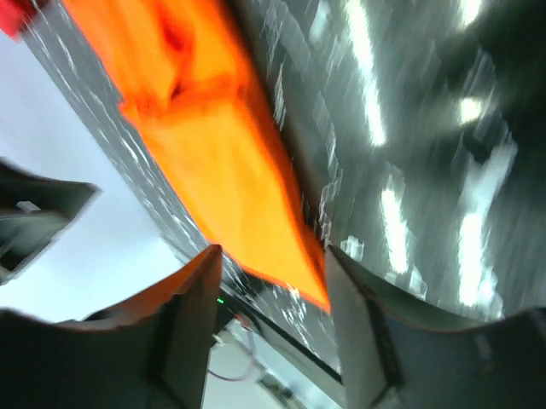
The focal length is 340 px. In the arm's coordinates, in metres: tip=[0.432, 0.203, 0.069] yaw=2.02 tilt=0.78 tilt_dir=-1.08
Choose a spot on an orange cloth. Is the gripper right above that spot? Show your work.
Orange cloth: pixel (177, 61)
Where the gripper would land: (350, 182)
Offset right in the image ≈ -0.121 m
Offset up in the image ≈ 0.028 m
Image right, in the arm's axes = (cos(yaw), sin(yaw)) = (cos(2.02), sin(2.02)) = (-0.434, 0.901)
Image up, in the arm's axes = (-sin(yaw), cos(yaw)) = (-0.901, -0.434)
Move = offset right × image right + offset up × image up = -0.121 × (-0.434, 0.901) + 0.028 × (-0.901, -0.434) = (0.027, -0.121) m
Goal = tip + move = (0.432, 0.203) + (0.027, -0.121) = (0.459, 0.082) m
Length of the move = √(0.027² + (-0.121)²) = 0.124 m
Lined up (within 0.02 m)? 0.124 ≥ 0.02, so no
